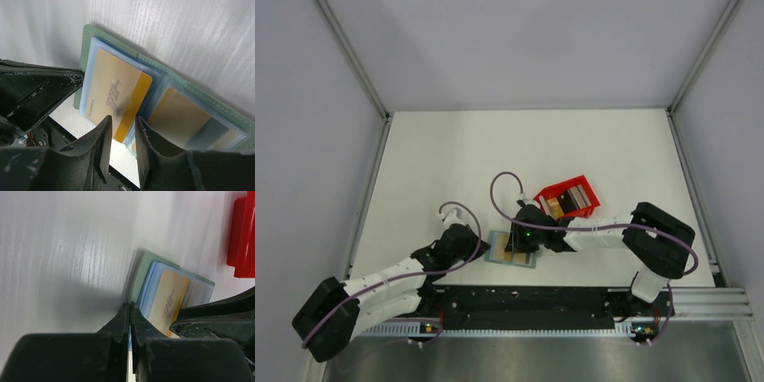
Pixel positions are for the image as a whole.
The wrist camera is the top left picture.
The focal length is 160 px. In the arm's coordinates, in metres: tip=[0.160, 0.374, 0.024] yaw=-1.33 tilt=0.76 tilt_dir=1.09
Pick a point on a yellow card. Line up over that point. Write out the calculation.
Yellow card: at (115, 95)
Going straight down, the gripper lands at: (123, 117)
Error right in the image ≈ -0.009 m
Error up in the image ≈ 0.021 m
Image right, in the arm's axes = (cos(yaw), sin(yaw)) = (cos(-1.33), sin(-1.33)) = (0.238, -0.971)
Image up, in the arm's axes = (-sin(yaw), cos(yaw)) = (0.971, 0.238)
Move = error right · image right + error up · image up = -0.009 · (0.238, -0.971) + 0.021 · (0.971, 0.238) = (0.018, 0.014) m
New position = tip + move = (0.160, 0.374) + (0.018, 0.014) = (0.178, 0.388) m
Distance to move = √(0.018² + 0.014²) = 0.023 m
Lined up to begin with (within 0.02 m)? 0.023 ≥ 0.02, so no
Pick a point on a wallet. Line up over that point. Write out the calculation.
Wallet: at (85, 44)
Going straight down, the gripper lands at: (123, 117)
Error right in the image ≈ -0.050 m
Error up in the image ≈ 0.064 m
Image right, in the arm's axes = (cos(yaw), sin(yaw)) = (cos(-1.33), sin(-1.33)) = (0.238, -0.971)
Image up, in the arm's axes = (-sin(yaw), cos(yaw)) = (0.971, 0.238)
Move = error right · image right + error up · image up = -0.050 · (0.238, -0.971) + 0.064 · (0.971, 0.238) = (0.050, 0.064) m
New position = tip + move = (0.160, 0.374) + (0.050, 0.064) = (0.210, 0.438) m
Distance to move = √(0.050² + 0.064²) = 0.081 m
Lined up to begin with (within 0.02 m)? 0.081 ≥ 0.02, so no
